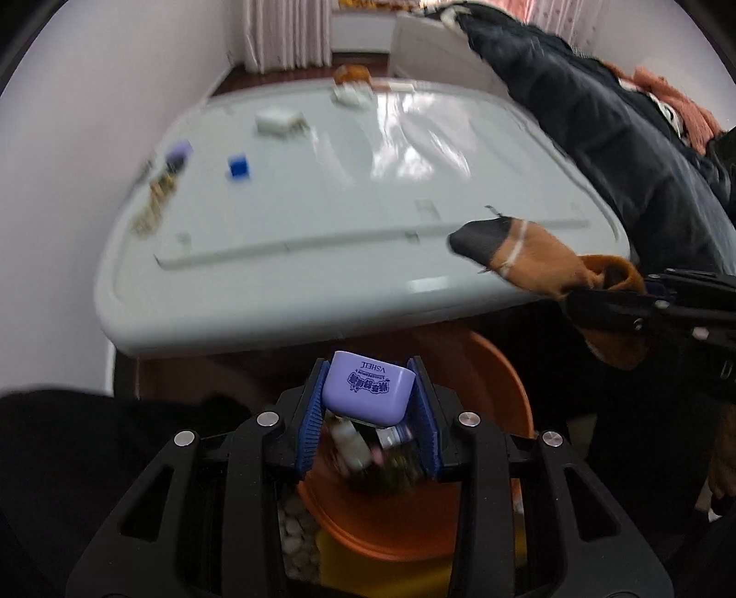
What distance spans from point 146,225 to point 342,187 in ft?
0.659

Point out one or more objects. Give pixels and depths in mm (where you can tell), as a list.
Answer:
- white table (350, 221): 226 mm
- crumpled tissue (350, 94): 327 mm
- sock (529, 262): 109 mm
- small purple case (366, 392): 95 mm
- dark jacket (598, 120)
- white charger (276, 122): 275 mm

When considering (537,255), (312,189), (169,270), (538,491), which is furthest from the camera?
(312,189)

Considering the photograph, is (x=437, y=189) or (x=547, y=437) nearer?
(x=547, y=437)

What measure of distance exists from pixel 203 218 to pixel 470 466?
0.865ft

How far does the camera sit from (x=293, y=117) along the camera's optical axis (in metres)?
0.279

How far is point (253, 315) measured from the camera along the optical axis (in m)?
0.176

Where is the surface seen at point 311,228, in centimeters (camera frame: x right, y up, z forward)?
(-4.7, 5.8, 21.9)

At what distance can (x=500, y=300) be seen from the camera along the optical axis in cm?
21.9

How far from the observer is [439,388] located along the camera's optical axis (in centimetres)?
9.4

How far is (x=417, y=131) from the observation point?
0.320 meters

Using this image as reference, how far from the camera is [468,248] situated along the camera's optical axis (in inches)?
4.69

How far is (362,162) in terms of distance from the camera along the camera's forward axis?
270mm

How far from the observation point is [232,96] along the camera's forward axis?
0.343m

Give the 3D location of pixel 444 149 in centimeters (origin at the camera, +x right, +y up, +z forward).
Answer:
(9.1, 18.6, 30.4)

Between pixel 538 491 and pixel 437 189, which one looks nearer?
pixel 538 491

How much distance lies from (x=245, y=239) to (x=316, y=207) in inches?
2.60

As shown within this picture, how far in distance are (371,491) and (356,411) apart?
14.69 inches
